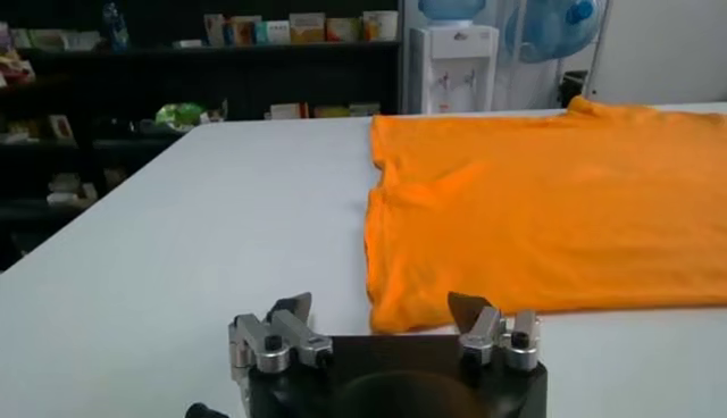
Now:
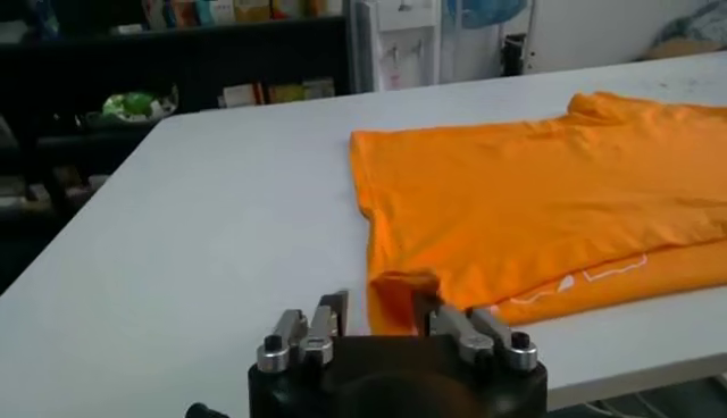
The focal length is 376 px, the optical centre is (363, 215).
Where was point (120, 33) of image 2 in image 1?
[182, 47]
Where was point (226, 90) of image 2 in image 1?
[273, 107]
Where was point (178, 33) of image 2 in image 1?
[234, 49]
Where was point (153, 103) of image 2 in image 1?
[203, 115]
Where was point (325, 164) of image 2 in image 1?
[357, 185]
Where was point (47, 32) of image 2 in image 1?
[117, 42]
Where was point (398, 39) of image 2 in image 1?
[450, 68]
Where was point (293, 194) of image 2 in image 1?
[315, 216]
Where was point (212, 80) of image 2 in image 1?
[262, 97]
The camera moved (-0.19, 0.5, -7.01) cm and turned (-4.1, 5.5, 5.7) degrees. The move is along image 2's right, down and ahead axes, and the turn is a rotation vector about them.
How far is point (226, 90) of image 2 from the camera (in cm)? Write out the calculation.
Match in image 1: (273, 107)
Lens distortion: small
Corrected for the turn = (273, 107) rotated by (4.1, -5.5, -5.7) degrees = (219, 85)
Shift in x = 219 - 226 = -7 px, too small to triangulate
Estimated depth ≈ 172.6 cm
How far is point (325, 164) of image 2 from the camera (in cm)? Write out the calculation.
Match in image 1: (357, 185)
Lens distortion: small
Corrected for the turn = (357, 185) rotated by (4.1, -5.5, -5.7) degrees = (316, 160)
Shift in x = 316 - 325 = -9 px, too small to triangulate
Estimated depth ≈ 46.4 cm
